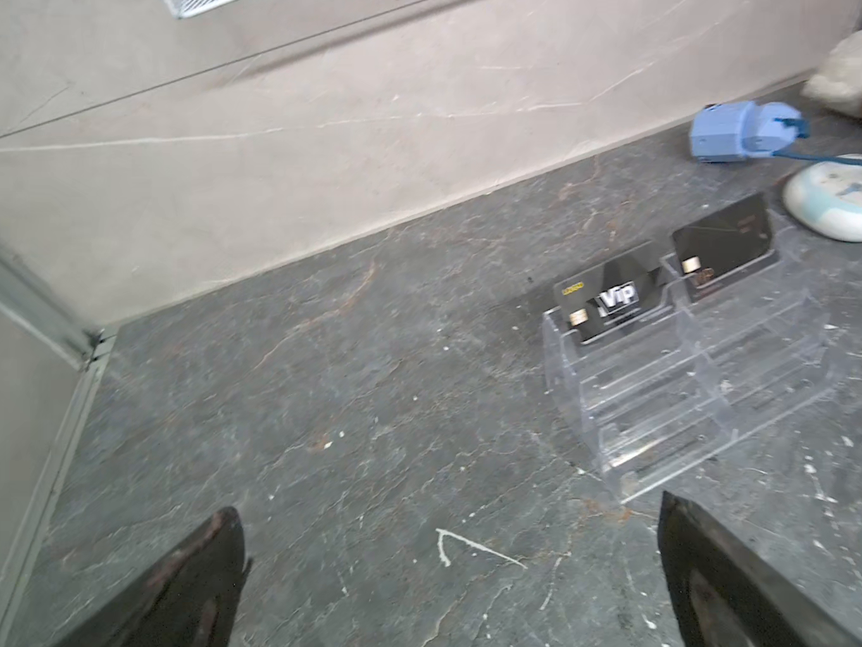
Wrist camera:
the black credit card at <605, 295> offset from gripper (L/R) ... 115 millimeters right.
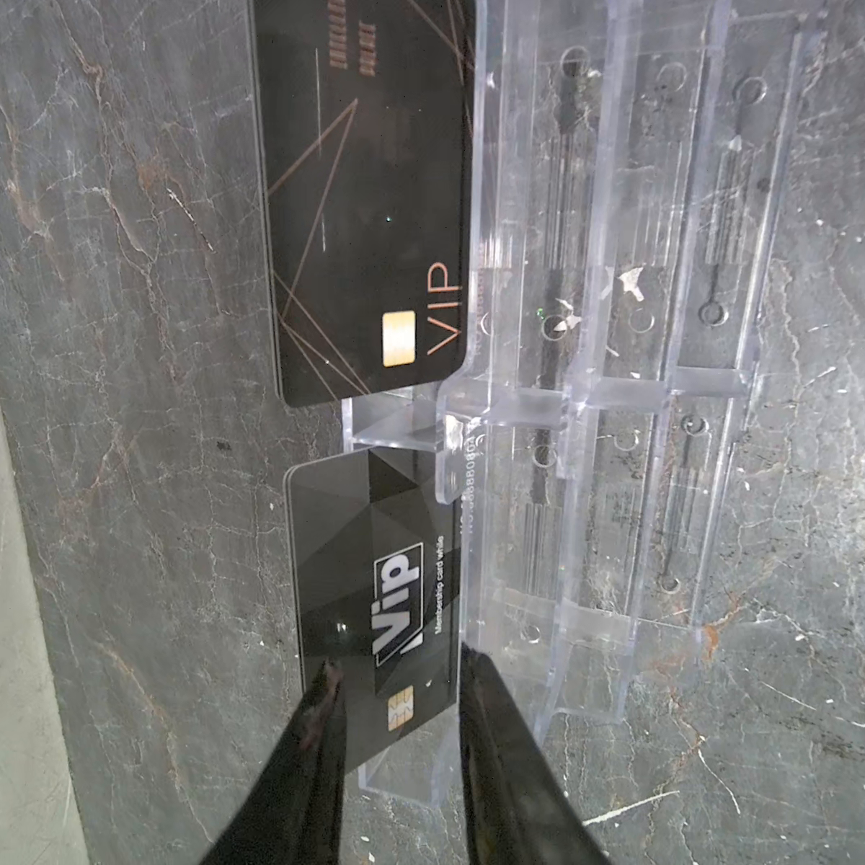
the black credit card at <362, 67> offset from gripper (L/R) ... 6 millimeters left.
